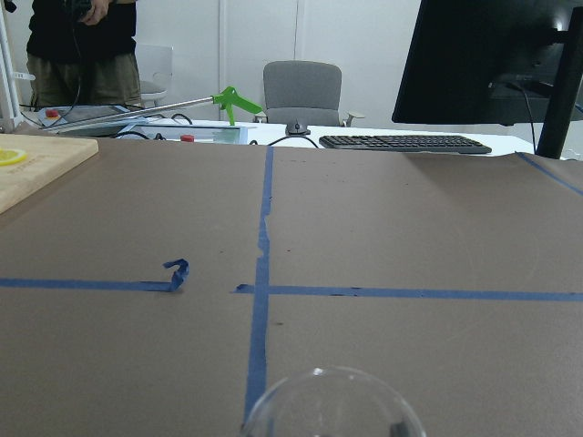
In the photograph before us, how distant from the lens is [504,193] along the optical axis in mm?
520

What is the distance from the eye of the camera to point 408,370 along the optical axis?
9.17 inches

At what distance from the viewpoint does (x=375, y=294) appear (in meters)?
0.299

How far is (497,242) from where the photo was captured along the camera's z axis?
39.0 cm

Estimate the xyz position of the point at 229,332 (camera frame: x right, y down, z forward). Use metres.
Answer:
(-0.038, 0.069, 0.252)

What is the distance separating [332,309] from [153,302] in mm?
117

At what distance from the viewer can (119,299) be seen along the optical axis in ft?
0.902

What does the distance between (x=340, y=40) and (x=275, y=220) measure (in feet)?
7.392

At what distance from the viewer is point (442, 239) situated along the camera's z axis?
0.389 meters

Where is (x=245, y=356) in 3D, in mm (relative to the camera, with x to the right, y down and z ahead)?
(-26, 78, 235)

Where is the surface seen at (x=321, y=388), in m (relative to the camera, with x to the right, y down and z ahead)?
(0.015, 0.087, 0.214)

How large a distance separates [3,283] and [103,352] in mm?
110

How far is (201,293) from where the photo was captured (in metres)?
0.287

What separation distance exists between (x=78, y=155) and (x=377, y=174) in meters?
0.376

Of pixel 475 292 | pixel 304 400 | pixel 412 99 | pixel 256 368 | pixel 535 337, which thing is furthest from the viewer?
pixel 412 99

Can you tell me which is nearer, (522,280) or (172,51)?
(522,280)

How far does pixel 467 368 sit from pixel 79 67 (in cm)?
165.1

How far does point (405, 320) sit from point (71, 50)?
63.18 inches

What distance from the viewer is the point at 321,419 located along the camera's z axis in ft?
0.644

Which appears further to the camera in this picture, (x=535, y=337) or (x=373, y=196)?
(x=373, y=196)

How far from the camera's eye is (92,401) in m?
0.201

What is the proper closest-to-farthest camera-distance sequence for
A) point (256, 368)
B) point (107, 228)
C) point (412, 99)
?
point (256, 368), point (107, 228), point (412, 99)

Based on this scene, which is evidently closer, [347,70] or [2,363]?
[2,363]
